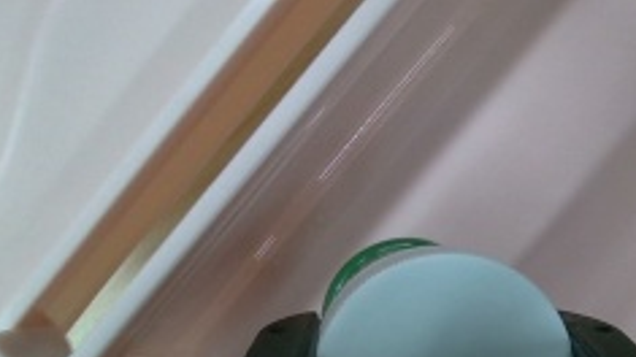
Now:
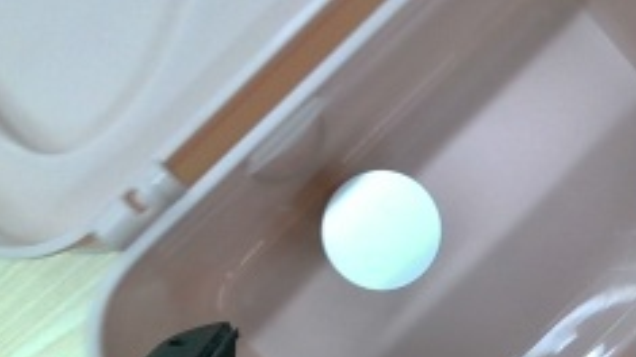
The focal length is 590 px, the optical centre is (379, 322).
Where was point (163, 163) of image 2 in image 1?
[7, 337]
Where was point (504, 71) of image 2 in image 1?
[506, 51]
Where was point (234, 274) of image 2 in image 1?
[198, 337]
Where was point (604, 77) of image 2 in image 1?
[633, 45]
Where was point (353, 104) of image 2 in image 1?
[320, 114]
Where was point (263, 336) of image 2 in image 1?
out of view
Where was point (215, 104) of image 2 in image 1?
[78, 232]
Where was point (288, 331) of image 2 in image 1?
out of view
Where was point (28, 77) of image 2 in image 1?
out of view
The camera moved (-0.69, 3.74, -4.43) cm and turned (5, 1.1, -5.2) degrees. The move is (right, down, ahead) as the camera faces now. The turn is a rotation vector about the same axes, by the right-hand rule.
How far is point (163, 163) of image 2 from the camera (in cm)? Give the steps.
In image 1: (7, 337)
Lens distortion: small
With the camera's turn undone = (7, 337) rotated by (-5, -1.1, 5.2) degrees = (-13, 354)
Disparity in y = 354 - 163 = 191 px
Pixels from centre = 354 - 322 = 32 px
Depth = (focal length * move down - pixels from centre * move ahead) / disparity = (590 * 3.74 - 32 * (-4.43)) / 191 = (2206.6 - (-141.76)) / 191 = 2348.36 / 191 = 12.3 cm
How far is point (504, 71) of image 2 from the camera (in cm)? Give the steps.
In image 1: (506, 51)
Lens distortion: small
With the camera's turn undone = (506, 51) rotated by (-5, -1.1, 5.2) degrees = (511, 123)
Disparity in y = 123 - 71 = 52 px
Pixels from centre = 123 - 322 = -199 px
Depth = (focal length * move down - pixels from centre * move ahead) / disparity = (590 * 3.74 - (-199) * (-4.43)) / 52 = (2206.6 - 881.57) / 52 = 1325.03 / 52 = 25.5 cm
